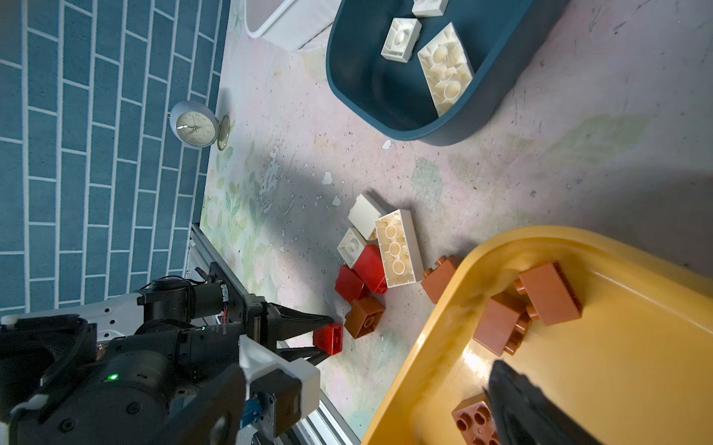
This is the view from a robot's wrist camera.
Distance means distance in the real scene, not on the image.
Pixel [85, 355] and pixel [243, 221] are 33.9 centimeters apart.
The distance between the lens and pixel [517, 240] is 13.1 centimeters.
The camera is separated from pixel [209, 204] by 63.6 centimeters.
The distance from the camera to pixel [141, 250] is 66.7 centimeters.
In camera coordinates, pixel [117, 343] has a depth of 20.2 centimeters.
